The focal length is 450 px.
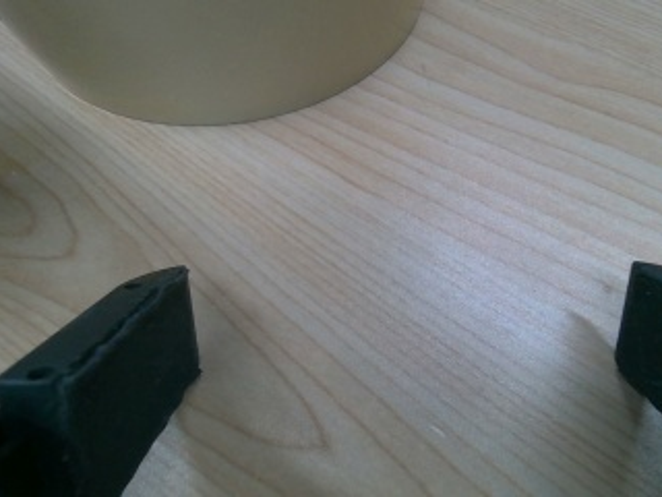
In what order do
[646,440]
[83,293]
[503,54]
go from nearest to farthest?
[646,440] < [83,293] < [503,54]

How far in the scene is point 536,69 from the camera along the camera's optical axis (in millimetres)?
133

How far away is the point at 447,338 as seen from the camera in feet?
0.32

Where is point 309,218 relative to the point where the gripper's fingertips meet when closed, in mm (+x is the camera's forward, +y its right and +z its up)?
(3, -23, 14)

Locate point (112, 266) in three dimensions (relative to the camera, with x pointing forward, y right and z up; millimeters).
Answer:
(112, -52, -4)

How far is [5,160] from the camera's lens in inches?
5.09

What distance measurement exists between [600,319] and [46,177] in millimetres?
144

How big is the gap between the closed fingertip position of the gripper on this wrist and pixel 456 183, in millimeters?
28

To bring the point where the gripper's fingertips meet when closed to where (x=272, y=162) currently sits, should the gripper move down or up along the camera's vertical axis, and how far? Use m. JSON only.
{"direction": "up", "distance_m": 0.030}

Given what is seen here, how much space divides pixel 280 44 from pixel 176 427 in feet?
0.29

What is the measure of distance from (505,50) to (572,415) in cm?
10.9

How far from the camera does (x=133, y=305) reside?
6.8cm

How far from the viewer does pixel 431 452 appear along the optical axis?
87mm

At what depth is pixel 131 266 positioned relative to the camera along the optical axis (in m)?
0.11

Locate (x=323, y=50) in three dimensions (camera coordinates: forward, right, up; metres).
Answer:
(0.116, -0.002, 0.051)

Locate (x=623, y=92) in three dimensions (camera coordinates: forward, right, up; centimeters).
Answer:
(12.7, 8.7, 4.7)

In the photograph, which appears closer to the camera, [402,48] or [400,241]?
[400,241]

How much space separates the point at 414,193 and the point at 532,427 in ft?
0.20

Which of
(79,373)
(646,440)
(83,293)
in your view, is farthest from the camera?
(83,293)

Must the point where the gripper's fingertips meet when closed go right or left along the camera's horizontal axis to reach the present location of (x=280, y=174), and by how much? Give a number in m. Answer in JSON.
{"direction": "left", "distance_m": 0.031}

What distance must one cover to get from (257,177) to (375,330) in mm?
52

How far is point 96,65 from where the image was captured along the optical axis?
4.50 inches

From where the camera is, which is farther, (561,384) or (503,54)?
(503,54)

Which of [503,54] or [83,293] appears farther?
[503,54]

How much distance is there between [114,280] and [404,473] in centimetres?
7.8

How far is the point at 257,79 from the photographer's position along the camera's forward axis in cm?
11.6

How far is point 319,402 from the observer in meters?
0.09
